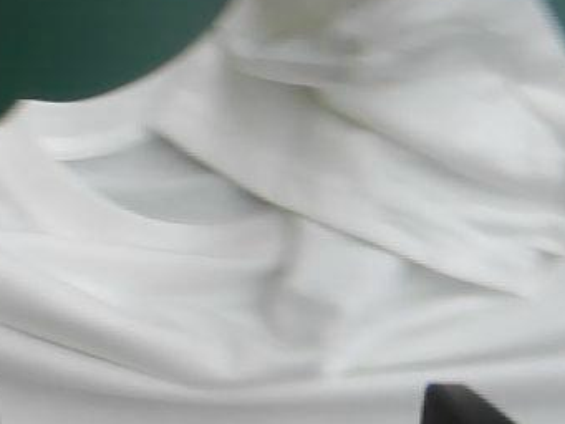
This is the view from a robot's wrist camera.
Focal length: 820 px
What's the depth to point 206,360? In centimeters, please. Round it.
33

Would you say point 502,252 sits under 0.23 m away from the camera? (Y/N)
N

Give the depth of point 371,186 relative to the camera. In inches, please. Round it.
14

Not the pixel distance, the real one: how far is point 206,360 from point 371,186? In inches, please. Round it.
4

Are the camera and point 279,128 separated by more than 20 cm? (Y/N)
Y

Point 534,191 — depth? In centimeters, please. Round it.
37

